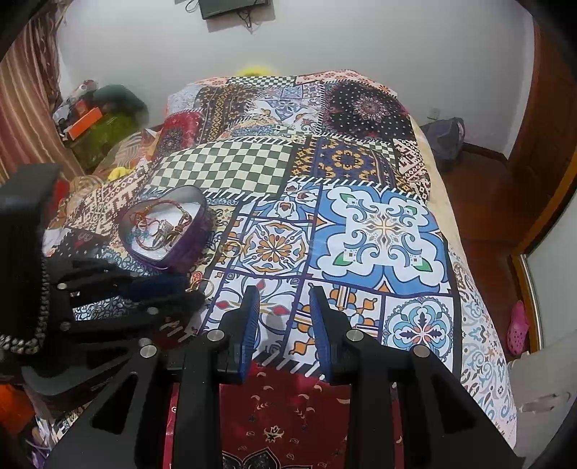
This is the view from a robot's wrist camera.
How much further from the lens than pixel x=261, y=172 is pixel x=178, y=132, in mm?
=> 280 millimetres
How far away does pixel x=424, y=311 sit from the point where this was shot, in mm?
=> 140 millimetres
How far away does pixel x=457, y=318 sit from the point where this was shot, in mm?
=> 128 millimetres
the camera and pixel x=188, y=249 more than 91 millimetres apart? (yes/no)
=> yes
